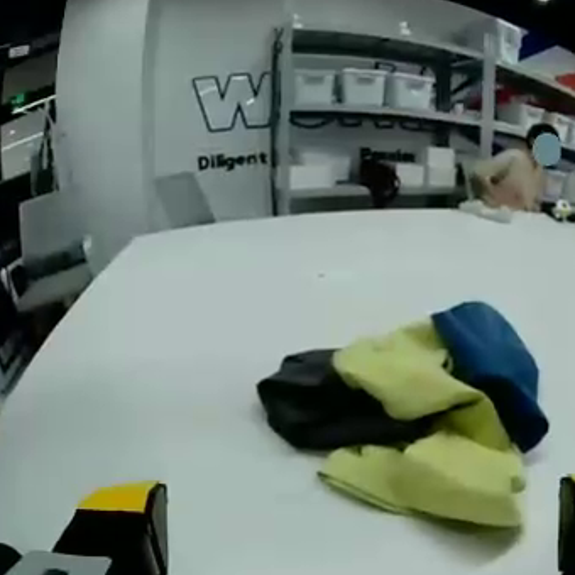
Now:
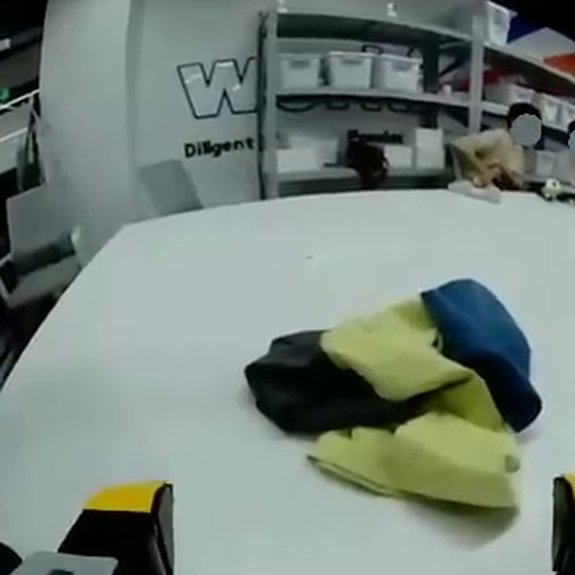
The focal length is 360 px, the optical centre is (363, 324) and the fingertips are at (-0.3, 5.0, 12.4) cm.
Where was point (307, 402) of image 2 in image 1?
[318, 420]
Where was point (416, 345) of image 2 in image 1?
[427, 366]
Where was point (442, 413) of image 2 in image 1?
[450, 433]
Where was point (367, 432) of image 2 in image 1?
[377, 450]
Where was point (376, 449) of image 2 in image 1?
[385, 467]
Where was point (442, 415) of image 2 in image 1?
[450, 435]
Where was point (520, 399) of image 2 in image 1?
[527, 421]
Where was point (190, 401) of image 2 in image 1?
[200, 414]
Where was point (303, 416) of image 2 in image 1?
[314, 434]
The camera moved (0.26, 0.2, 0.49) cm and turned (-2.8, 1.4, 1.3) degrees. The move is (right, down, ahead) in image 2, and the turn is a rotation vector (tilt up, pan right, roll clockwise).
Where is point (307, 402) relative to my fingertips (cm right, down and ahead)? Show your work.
Same point in image 1: (318, 420)
Lens distortion: small
Without the rotation = (318, 420) rotated by (2.8, -1.4, -1.3) degrees = (312, 403)
Disparity in x = 312 - 307 = 5 px, too small to triangulate
Depth by eye: about 27.6 cm
Right of the camera: about -4.4 cm
Down from the camera: about 6.1 cm
Offset = (right, down, depth) - fingertips = (-4.4, 6.1, 27.6) - (-0.3, 5.0, 12.4) = (-4.1, 1.1, 15.2) cm
Would the fingertips close on that exact spot? no
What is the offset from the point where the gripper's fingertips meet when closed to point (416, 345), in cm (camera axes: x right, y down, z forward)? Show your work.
Same point in image 1: (427, 366)
Lens distortion: small
Without the rotation = (427, 366) rotated by (2.8, -1.4, -1.3) degrees = (418, 347)
Disparity in x = 418 - 416 = 2 px, too small to triangulate
Depth by eye: about 28.2 cm
Right of the camera = (x - centre x) * depth / focal length = (416 - 363) * 28.2 / 360 = 4.2 cm
Down from the camera = (y - centre y) * depth / focal length = (345 - 324) * 28.2 / 360 = 1.6 cm
Offset = (right, down, depth) - fingertips = (4.2, 1.6, 28.2) - (-0.3, 5.0, 12.4) = (4.5, -3.4, 15.8) cm
Would the fingertips close on that exact spot? no
